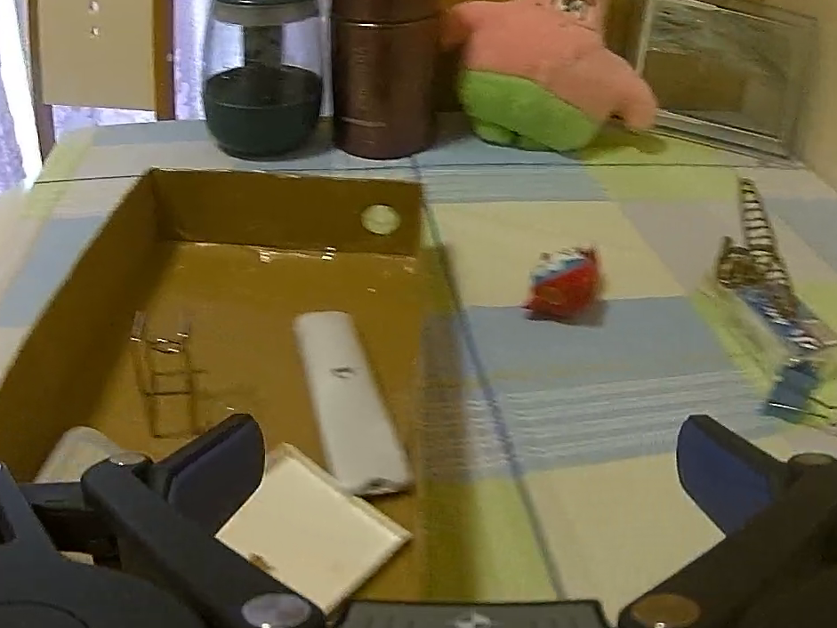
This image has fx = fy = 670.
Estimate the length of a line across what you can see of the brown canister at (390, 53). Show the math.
Actual span ≈ 10.3 cm
Endpoints: (330, 51), (437, 56)
Span in pixels = √((437 − 330)² + (56 − 51)²) = 107 px
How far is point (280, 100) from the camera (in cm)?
60.1
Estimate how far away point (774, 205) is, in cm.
62.7
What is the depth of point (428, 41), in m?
0.611
